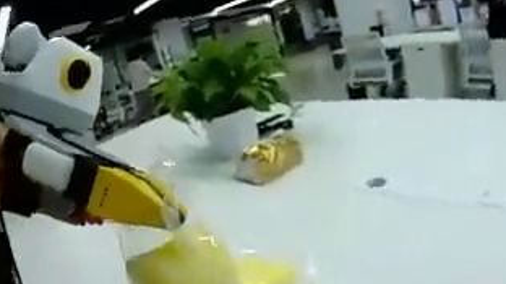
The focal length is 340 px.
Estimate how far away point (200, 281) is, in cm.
17.2
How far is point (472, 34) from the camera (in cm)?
211.6
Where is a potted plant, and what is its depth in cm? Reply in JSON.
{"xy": [229, 81], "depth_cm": 83.9}
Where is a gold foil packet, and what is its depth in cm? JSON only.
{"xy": [273, 156], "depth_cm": 73.3}
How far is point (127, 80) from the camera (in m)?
5.27
